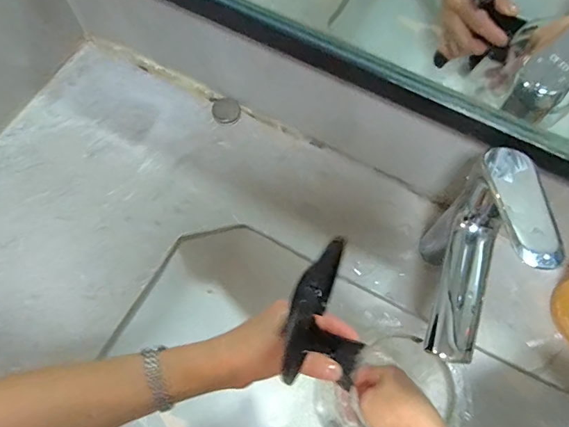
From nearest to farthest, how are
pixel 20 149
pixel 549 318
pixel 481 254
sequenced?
1. pixel 481 254
2. pixel 549 318
3. pixel 20 149

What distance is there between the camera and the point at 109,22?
56.3 cm

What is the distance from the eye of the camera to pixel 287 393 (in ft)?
1.762

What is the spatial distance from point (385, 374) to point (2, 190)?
47.8 cm

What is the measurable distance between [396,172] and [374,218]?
0.193 ft

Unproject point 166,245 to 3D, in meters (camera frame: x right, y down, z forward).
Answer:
(-0.131, 0.038, 0.474)

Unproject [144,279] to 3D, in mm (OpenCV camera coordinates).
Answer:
(-151, 73, 458)

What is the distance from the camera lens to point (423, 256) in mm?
458

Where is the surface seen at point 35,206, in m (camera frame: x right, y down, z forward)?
(-0.288, -0.005, 0.507)

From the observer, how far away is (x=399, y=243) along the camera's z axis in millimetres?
472

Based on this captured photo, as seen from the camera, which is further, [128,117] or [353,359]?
[128,117]

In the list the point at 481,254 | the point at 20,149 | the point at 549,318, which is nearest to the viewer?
the point at 481,254

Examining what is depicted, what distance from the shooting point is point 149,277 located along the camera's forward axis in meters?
0.460

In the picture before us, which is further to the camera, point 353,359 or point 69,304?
point 69,304

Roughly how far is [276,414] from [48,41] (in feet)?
1.813

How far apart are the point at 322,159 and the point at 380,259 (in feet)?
0.461

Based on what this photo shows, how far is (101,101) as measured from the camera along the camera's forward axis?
566 millimetres

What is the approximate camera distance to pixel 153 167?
20.55 inches

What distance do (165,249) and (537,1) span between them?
0.684 metres

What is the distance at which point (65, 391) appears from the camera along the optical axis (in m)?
0.311

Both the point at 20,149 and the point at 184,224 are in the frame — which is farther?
the point at 20,149

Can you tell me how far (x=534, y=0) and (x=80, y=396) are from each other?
816 millimetres

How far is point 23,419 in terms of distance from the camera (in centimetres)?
29.4
